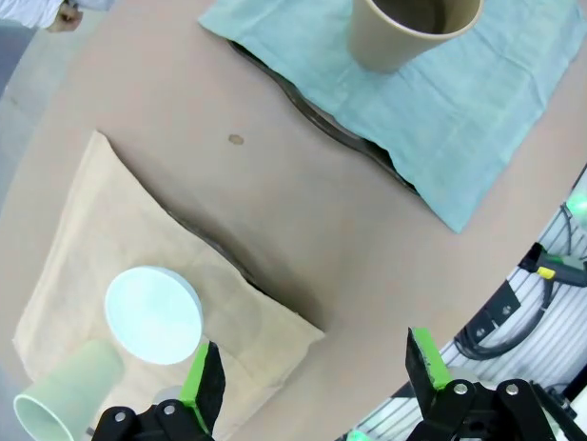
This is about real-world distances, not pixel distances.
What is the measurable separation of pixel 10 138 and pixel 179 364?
163.9cm

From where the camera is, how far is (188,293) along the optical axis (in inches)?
12.94

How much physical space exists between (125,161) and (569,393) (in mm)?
1036

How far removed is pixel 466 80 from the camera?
0.330m

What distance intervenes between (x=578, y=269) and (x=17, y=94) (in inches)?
84.68

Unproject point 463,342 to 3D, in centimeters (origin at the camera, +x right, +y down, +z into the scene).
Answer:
(30.5, 21.7, 54.0)

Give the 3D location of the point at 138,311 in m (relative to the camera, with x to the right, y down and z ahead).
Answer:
(-0.167, 0.098, 0.338)

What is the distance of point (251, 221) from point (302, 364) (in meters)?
0.190

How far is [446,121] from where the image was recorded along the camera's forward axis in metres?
0.340

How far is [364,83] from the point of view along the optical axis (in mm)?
334

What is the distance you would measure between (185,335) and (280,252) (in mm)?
136

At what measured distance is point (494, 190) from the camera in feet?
1.171

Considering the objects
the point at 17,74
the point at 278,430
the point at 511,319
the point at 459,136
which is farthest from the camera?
the point at 17,74

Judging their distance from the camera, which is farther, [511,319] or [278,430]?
[511,319]

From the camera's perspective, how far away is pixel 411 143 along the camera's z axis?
1.137 feet

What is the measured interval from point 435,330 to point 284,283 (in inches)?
7.83

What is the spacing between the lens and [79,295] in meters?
0.387

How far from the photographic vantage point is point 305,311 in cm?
39.1

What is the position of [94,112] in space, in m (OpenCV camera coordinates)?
(-0.236, -0.129, 0.351)

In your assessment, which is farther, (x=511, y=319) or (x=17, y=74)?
(x=17, y=74)

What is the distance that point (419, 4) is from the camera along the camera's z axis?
25.4 cm

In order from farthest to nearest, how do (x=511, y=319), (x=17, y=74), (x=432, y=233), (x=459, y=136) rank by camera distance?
(x=17, y=74)
(x=511, y=319)
(x=432, y=233)
(x=459, y=136)
